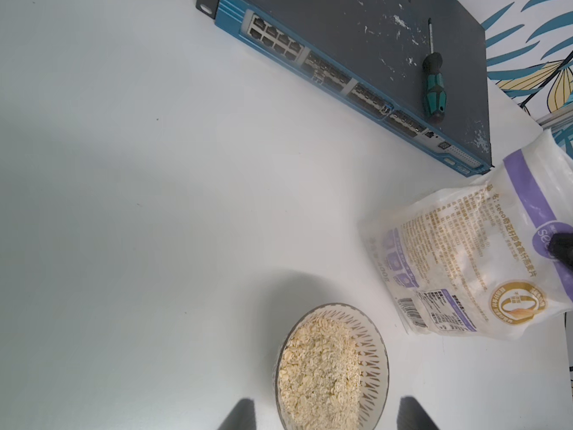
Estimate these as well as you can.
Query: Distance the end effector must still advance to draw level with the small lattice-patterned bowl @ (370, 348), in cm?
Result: 14.6 centimetres
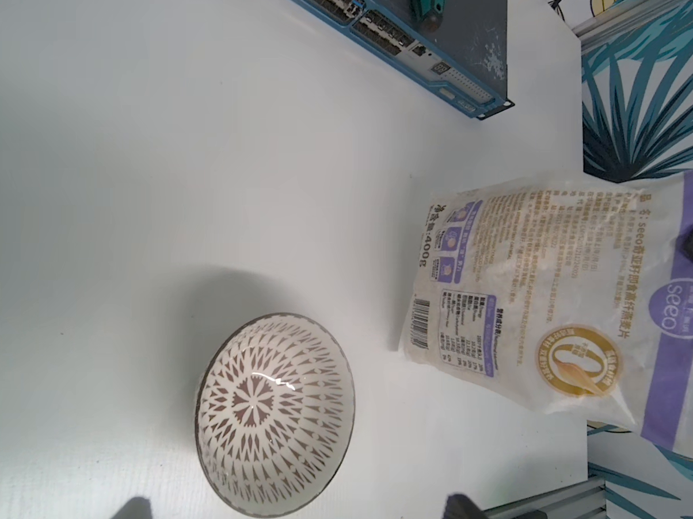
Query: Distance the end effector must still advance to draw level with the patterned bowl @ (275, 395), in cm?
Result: 15.9 centimetres
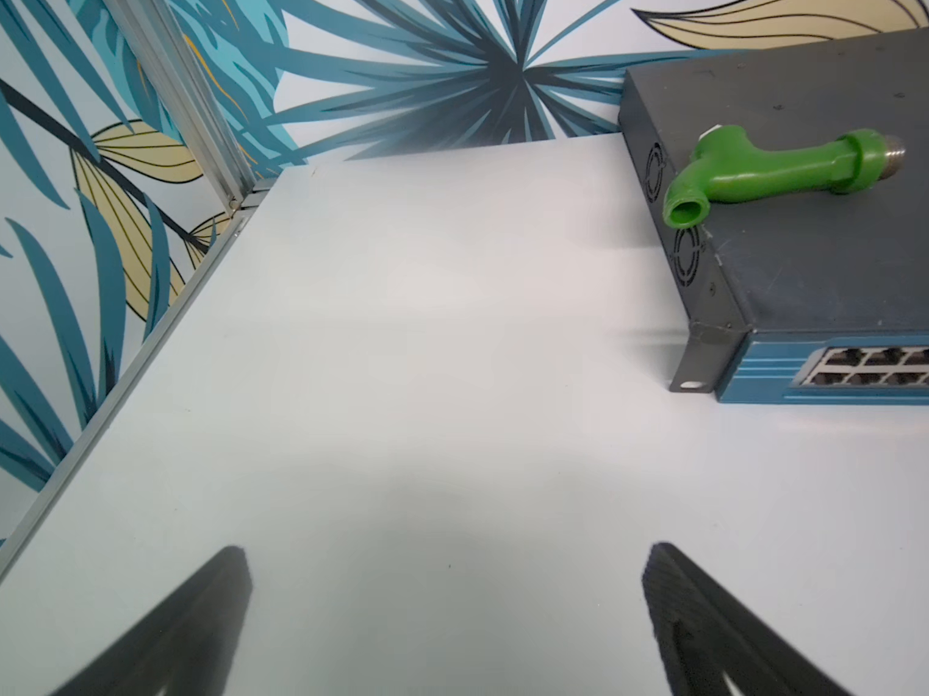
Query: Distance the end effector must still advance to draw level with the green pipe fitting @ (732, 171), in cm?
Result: 15.5 centimetres
